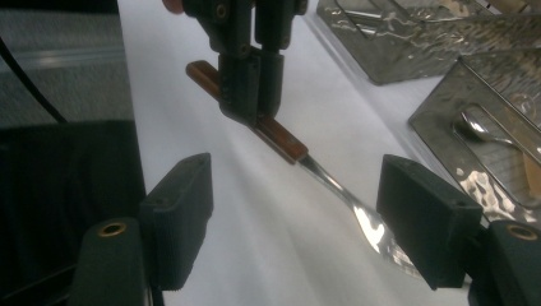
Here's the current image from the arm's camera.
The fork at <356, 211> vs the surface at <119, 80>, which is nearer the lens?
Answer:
The fork at <356, 211>
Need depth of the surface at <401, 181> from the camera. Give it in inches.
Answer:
3.4 in
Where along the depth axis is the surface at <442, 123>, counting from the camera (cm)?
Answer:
23.9 cm
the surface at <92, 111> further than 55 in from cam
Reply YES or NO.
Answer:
NO
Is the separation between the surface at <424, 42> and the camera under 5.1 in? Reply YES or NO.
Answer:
NO
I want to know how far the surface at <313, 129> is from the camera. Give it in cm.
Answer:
24.8 cm
